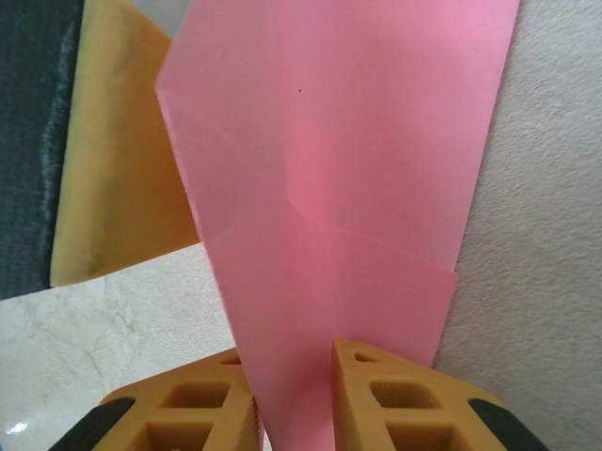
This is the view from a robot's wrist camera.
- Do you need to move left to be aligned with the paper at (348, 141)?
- no
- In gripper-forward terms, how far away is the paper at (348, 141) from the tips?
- about 0.7 inches
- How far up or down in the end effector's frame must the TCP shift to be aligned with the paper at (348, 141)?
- 2.0 inches up
